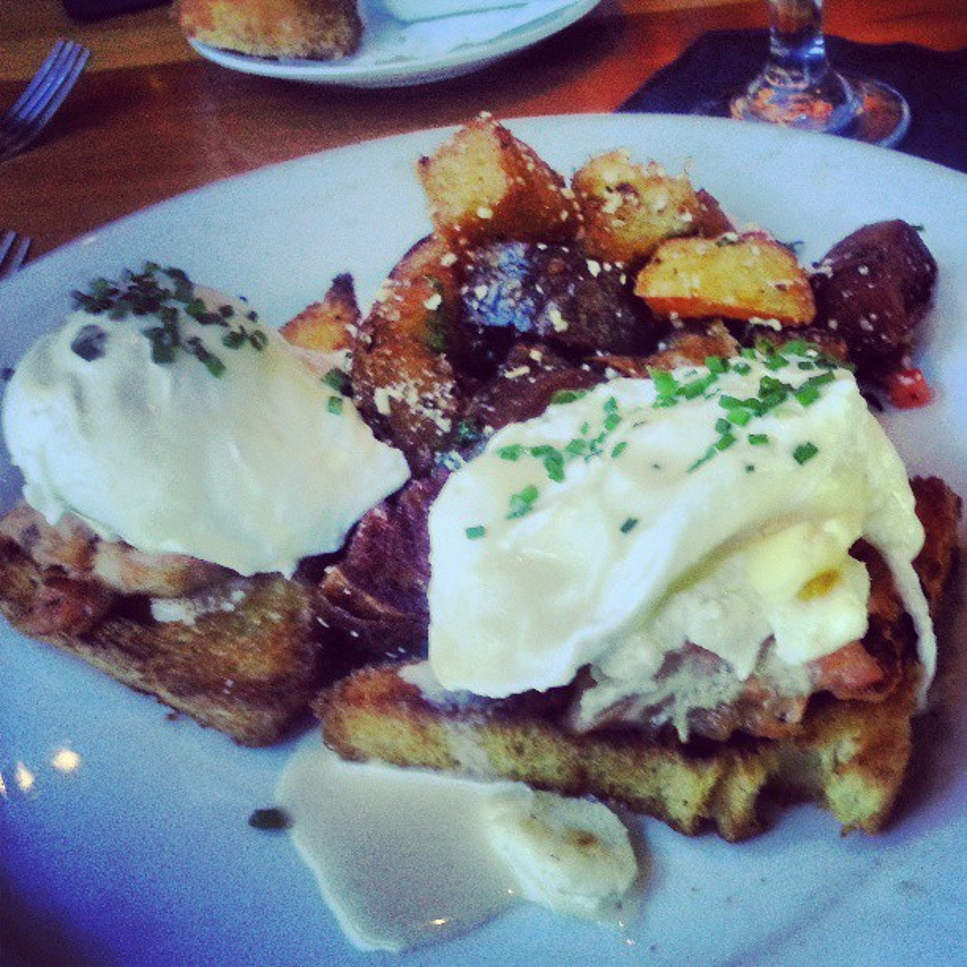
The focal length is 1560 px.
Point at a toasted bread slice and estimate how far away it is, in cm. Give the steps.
Location: (642, 763)
Opposite edges: (329, 745), (907, 721)
Size in the image = √((907 - 329)² + (745 - 721)²) = 578 px
Physical size ≈ 10.1 cm
Depth = focal length · physical size / size in the image = 1560 · 10.1 / 578 = 27.3 cm
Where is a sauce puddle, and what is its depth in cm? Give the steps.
Location: (394, 847)
Opposite edges: (283, 778), (501, 907)
Size in the image = √((501 - 283)² + (907 - 778)²) = 253 px
Physical size ≈ 4.4 cm
Depth = focal length · physical size / size in the image = 1560 · 4.4 / 253 = 27.1 cm
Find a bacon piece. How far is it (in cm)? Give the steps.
Location: (67, 607)
Opposite edges: (21, 621), (112, 594)
Size in the image = √((112 - 21)² + (621 - 594)²) = 95 px
Physical size ≈ 1.9 cm
Depth = focal length · physical size / size in the image = 1560 · 1.9 / 95 = 31.2 cm
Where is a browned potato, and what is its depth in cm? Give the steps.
Location: (408, 372)
Opposite edges: (400, 282), (417, 471)
Size in the image = √((417 - 400)² + (471 - 282)²) = 190 px
Physical size ≈ 3.8 cm
Depth = focal length · physical size / size in the image = 1560 · 3.8 / 190 = 31.2 cm
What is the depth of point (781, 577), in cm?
24.5
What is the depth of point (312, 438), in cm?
30.3
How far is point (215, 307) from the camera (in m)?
0.31
